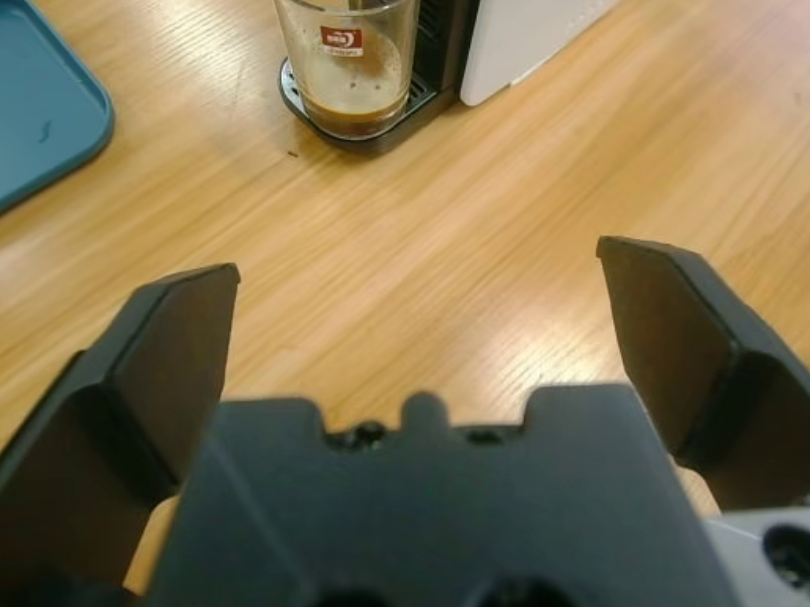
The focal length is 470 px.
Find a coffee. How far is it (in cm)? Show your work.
Location: (351, 98)
Edge pixels: (307, 109), (401, 65)
Size in pixels = sqrt((401 - 307)^2 + (109 - 65)^2) = 104 px
Real size ≈ 5.9 cm
Depth = focal length * real size / size in pixels = 470 * 5.9 / 104 = 26.7 cm
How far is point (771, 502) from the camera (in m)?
0.071
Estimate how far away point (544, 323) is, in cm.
27.4
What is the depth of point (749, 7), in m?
0.386
